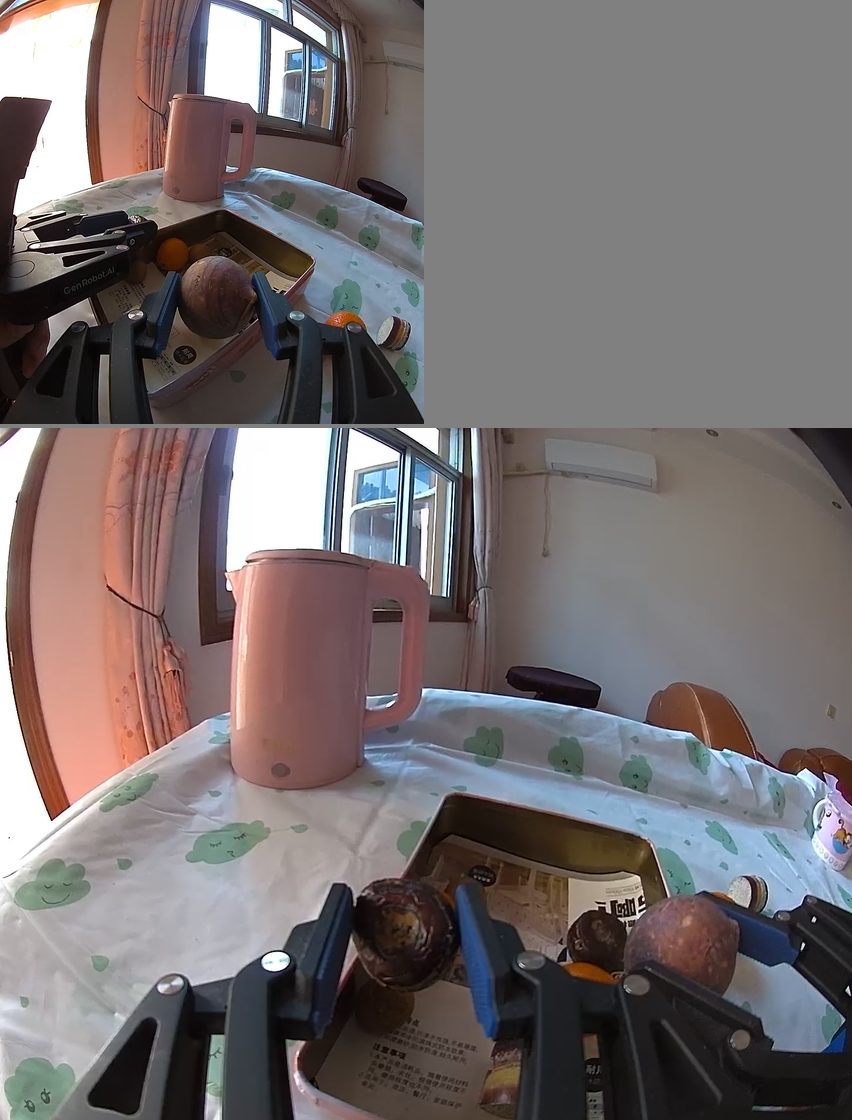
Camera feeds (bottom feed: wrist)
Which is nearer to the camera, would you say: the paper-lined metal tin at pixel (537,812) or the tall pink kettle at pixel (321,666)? the paper-lined metal tin
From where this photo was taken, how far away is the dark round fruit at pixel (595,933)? 16.2 centimeters
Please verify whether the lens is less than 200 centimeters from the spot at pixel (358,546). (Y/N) Y
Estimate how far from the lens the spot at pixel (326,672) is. 29.3 centimeters
